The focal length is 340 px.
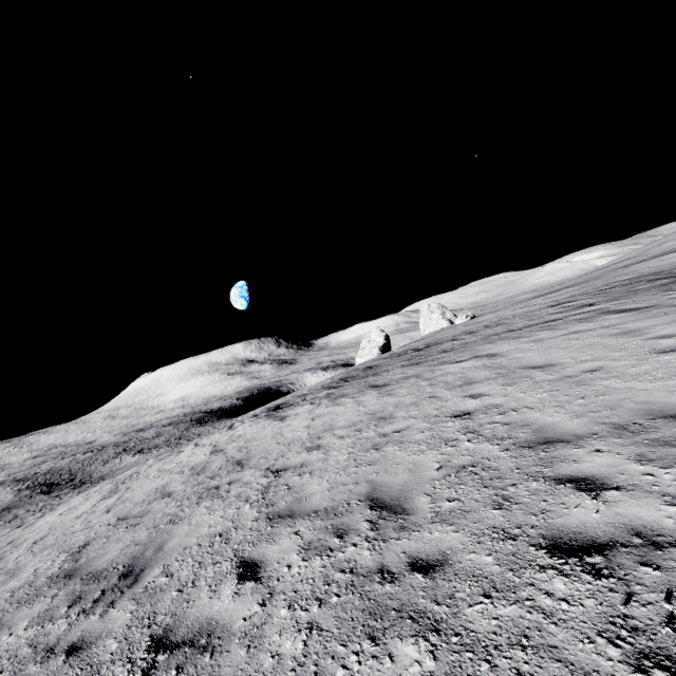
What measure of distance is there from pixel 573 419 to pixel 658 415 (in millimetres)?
987

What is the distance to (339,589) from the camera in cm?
344

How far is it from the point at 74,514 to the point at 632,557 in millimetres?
14489

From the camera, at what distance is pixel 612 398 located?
17.9ft

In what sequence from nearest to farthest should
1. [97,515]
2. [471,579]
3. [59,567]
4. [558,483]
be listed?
[471,579] → [558,483] → [59,567] → [97,515]

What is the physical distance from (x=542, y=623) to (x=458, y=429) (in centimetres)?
405

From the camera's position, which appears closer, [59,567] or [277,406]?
[59,567]

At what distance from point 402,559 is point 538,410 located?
3888 millimetres

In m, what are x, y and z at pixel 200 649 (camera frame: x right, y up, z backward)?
(-1.34, -3.03, -3.29)

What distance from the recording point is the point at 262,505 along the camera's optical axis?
239 inches

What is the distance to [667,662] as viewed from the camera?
1996 millimetres

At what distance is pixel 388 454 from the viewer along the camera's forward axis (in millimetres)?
6410

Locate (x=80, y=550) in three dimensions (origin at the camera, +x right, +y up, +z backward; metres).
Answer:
(-5.26, -4.36, -6.92)

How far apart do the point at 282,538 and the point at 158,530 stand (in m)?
3.45

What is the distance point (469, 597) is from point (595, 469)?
2.27m

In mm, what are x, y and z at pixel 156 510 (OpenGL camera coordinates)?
(-4246, -4048, -7922)

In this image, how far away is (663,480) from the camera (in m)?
3.42

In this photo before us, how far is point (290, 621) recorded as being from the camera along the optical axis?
3.25 meters

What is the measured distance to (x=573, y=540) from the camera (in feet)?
10.1

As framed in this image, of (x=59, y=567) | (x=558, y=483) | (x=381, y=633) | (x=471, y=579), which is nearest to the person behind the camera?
(x=381, y=633)

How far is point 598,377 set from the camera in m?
6.48

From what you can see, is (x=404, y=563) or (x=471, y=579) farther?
(x=404, y=563)
